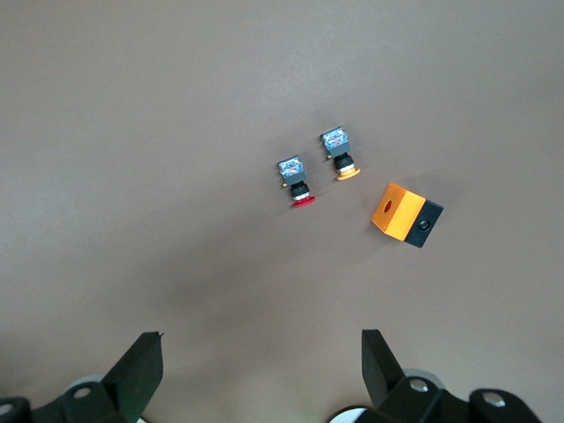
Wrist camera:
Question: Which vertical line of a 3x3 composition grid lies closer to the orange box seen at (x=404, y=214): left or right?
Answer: Right.

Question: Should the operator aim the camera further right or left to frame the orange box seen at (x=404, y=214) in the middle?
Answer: Right.

